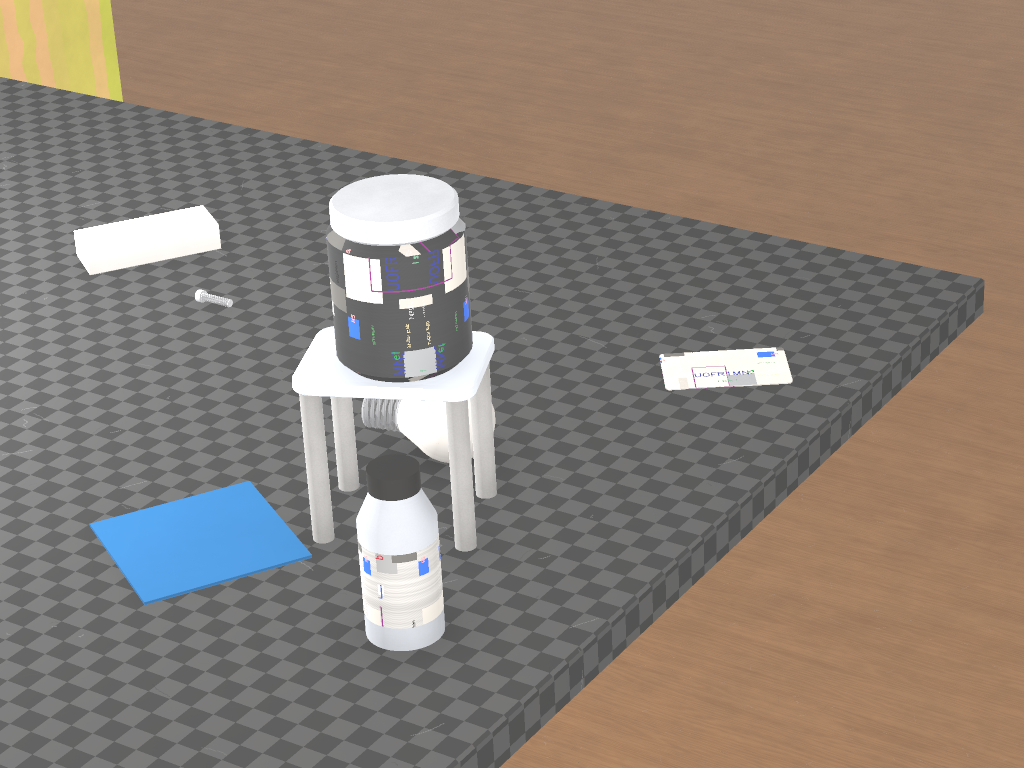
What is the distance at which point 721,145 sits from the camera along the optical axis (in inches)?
157.06

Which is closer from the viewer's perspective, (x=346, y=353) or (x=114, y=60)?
(x=346, y=353)

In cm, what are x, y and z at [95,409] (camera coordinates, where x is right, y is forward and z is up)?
(-28.3, 170.0, -1.7)

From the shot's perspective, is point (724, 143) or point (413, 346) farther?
point (724, 143)

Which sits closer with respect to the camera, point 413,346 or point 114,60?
point 413,346

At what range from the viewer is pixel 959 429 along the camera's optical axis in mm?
3111

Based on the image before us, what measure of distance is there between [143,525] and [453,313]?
250 millimetres

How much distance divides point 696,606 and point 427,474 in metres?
1.220

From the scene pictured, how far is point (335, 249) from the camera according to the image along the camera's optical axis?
56.93 inches

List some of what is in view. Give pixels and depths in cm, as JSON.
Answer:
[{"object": "bottle", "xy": [399, 557], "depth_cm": 138.7}, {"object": "jar", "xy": [399, 278], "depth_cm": 143.5}]

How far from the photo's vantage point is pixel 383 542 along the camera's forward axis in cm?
138.4

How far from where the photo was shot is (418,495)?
1.388m

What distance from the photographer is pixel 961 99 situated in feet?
13.516

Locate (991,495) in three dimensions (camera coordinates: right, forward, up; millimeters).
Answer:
(567, 2962, -132)

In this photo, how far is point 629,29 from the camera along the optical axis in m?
4.508

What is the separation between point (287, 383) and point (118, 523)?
208 mm

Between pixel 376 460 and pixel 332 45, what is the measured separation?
3190 mm

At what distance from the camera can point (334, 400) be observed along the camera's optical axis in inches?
61.18
